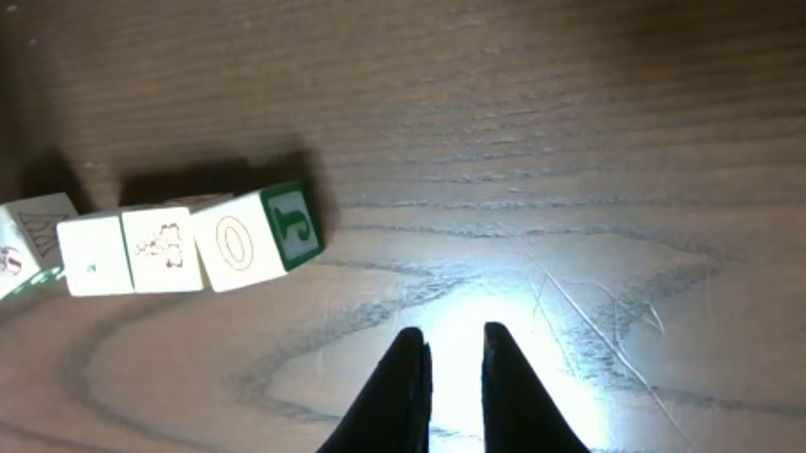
- With sorted(objs, key=lambda o: o.x), would the white cube at (257, 229) appear before or after a detection at the image's centre column?
a: before
b: after
- a
- If the ball block at (155, 227) were dragged vertically to the bottom of the photo, would the bottom-right quarter contain it?
a: no
b: yes
- a
